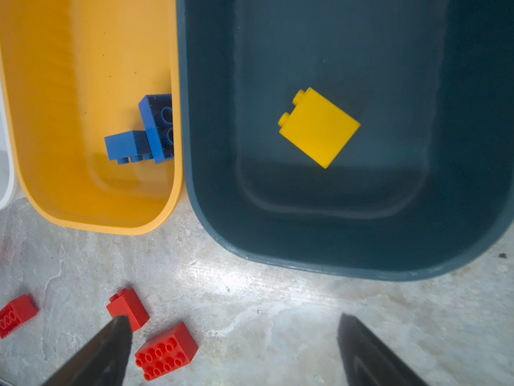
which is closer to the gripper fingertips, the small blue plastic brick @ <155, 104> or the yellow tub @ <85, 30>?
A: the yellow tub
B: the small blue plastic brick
B: the small blue plastic brick
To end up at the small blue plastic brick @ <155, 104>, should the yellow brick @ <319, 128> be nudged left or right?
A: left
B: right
A: left
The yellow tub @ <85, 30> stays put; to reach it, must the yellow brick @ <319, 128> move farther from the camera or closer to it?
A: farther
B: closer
A: farther
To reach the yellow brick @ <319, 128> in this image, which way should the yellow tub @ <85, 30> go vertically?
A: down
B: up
A: down
